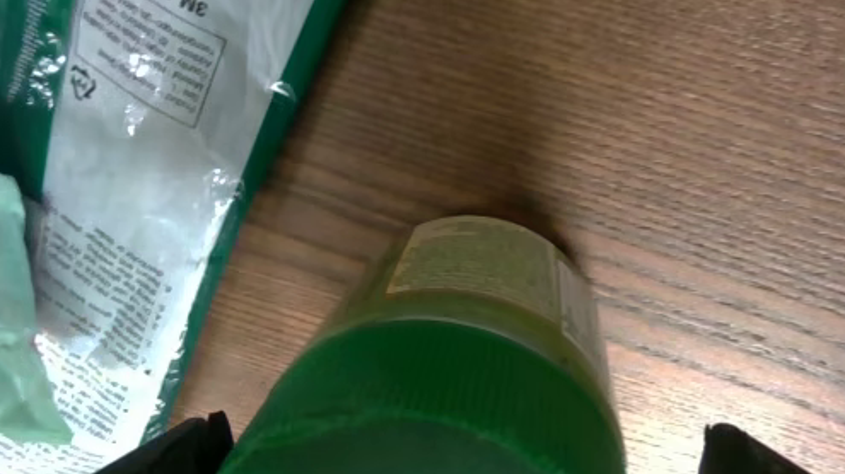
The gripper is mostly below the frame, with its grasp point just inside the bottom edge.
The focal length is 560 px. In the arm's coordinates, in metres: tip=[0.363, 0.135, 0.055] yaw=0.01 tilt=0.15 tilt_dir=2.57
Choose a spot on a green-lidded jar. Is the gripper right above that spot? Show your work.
Green-lidded jar: at (429, 449)
Spot straight below the gripper: (482, 298)
Error right in the image ≈ 0.001 m
Error up in the image ≈ 0.019 m, after correcting for the viewing angle (in raw pixels, the point is below the landing spot)
Image right, in the arm's axes = (cos(yaw), sin(yaw)) = (cos(0.01), sin(0.01)) = (1.000, 0.010)
Image up, in the arm's axes = (-sin(yaw), cos(yaw)) = (-0.010, 1.000)
Move = error right × image right + error up × image up = 0.001 × (1.000, 0.010) + 0.019 × (-0.010, 1.000) = (0.001, 0.019) m
New position = tip + move = (0.363, 0.135) + (0.001, 0.019) = (0.364, 0.154) m
Distance to move = √(0.001² + 0.019²) = 0.019 m
Lined up (within 0.02 m)? 0.019 < 0.02, so yes
